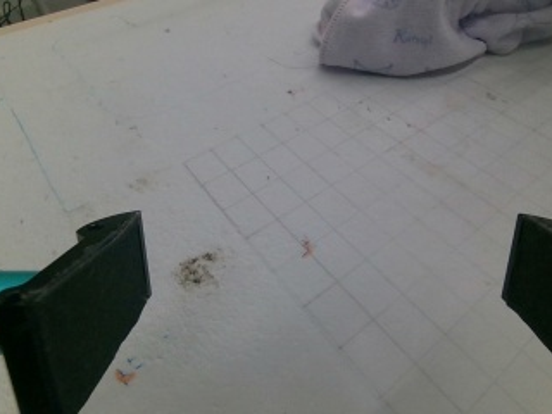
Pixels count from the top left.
the cloth at 430,30 camera depth: 26.5 cm
the surface at 159,204 camera depth: 21.3 cm
the surface at 199,254 camera depth: 19.1 cm
the surface at 219,278 camera depth: 18.2 cm
the surface at 318,318 camera depth: 16.7 cm
the surface at 121,370 camera depth: 15.6 cm
the surface at 416,354 distance from lens: 15.5 cm
